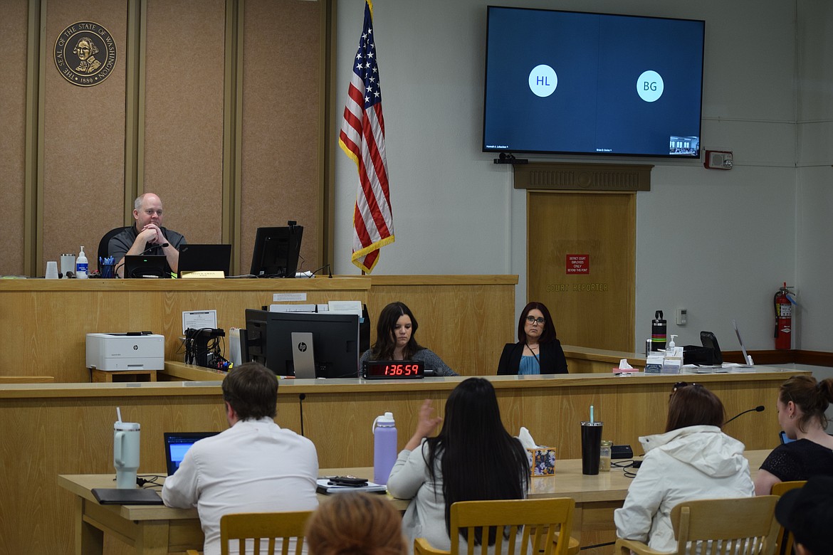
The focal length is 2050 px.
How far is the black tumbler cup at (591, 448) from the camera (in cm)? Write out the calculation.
Endpoints: (591, 422), (591, 475)
Actual span ≈ 20.8 cm
Span in pixels = 475 - 422 = 53 px
Distance = focal length * actual span / span in pixels = 2050 * 20.8 / 53 = 804.5 cm
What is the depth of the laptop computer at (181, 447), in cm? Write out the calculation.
Endpoints: (164, 433), (219, 432)
Actual span ≈ 19.7 cm
Span in pixels = sqrt((219 - 164)^2 + (433 - 432)^2) = 55 px
Distance = focal length * actual span / span in pixels = 2050 * 19.7 / 55 = 734.3 cm
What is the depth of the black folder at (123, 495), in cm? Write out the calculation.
Endpoints: (93, 496), (160, 497)
Actual span ≈ 22.3 cm
Span in pixels = sqrt((160 - 93)^2 + (497 - 496)^2) = 67 px
Distance = focal length * actual span / span in pixels = 2050 * 22.3 / 67 = 682.3 cm
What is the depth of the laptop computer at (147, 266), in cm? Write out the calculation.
Endpoints: (123, 266), (169, 266)
Actual span ≈ 29.1 cm
Span in pixels = 169 - 123 = 46 px
Distance = focal length * actual span / span in pixels = 2050 * 29.1 / 46 = 1296.8 cm
